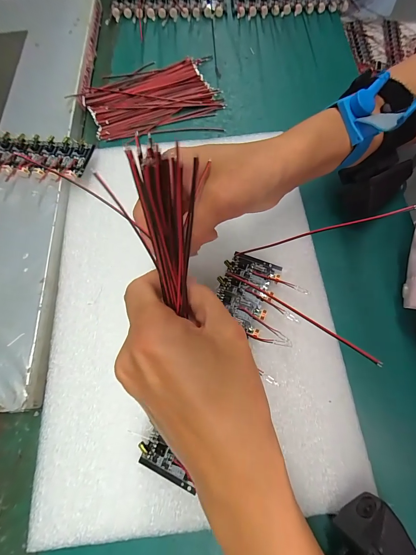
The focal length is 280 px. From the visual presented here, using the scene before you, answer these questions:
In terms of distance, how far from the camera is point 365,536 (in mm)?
150

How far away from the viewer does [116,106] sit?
310 millimetres

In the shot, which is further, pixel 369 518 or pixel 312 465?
pixel 312 465

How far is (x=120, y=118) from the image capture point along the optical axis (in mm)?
310

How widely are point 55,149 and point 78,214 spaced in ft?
0.238

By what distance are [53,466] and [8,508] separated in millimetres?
43

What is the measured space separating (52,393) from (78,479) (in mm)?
59

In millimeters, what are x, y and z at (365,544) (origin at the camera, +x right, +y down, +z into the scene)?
(81, 135, 147)

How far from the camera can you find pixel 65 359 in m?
0.223

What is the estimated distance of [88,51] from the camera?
1.120 feet

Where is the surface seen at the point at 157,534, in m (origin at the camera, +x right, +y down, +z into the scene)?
(-0.030, 0.157, 0.184)

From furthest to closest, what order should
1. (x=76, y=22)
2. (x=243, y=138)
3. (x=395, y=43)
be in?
(x=395, y=43)
(x=76, y=22)
(x=243, y=138)

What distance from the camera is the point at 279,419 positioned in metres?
0.198

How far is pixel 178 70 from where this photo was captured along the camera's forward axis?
1.066ft

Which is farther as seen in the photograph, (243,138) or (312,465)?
(243,138)

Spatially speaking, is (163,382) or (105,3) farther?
(105,3)

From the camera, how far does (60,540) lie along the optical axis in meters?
0.187

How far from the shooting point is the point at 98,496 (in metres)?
0.192

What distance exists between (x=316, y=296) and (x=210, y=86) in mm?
270

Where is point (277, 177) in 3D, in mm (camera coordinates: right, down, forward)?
(40, -57, 156)

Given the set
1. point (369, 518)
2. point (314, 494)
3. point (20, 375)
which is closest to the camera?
point (369, 518)

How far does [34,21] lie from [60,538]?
1.751 feet

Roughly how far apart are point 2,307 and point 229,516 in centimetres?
21.4
